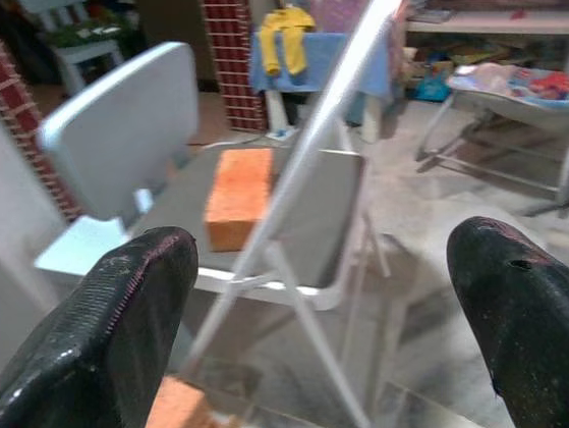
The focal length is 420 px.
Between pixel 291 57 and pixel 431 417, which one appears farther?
pixel 291 57

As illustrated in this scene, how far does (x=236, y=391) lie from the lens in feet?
2.854

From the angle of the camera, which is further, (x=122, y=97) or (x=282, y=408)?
(x=282, y=408)

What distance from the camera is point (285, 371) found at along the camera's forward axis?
2.922ft

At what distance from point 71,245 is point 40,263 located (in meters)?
0.068

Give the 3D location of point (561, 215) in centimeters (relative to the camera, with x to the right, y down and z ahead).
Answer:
(78.6, 0.4, 114.8)

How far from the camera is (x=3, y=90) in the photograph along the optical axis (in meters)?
0.808

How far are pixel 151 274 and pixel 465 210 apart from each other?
126.4cm

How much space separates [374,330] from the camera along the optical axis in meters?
0.937

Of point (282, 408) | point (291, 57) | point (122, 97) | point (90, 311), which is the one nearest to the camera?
point (90, 311)

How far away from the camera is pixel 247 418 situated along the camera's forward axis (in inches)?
32.58

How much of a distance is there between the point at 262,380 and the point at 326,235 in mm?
411

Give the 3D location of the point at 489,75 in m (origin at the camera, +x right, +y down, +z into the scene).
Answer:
(0.664, -0.448, 1.334)

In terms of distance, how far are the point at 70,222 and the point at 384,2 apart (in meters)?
0.843

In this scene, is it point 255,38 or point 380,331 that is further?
point 255,38

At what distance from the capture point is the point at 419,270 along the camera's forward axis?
1056 millimetres

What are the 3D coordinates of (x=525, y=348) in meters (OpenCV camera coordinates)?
(0.041, 0.023, 0.068)

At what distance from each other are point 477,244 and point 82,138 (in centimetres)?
60.1

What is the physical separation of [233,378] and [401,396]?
0.355 metres

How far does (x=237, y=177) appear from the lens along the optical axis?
69.6 cm

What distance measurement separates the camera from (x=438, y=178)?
1.333m

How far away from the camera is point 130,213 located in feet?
2.351

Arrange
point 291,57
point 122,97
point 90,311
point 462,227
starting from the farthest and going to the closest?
point 291,57 > point 122,97 > point 462,227 > point 90,311
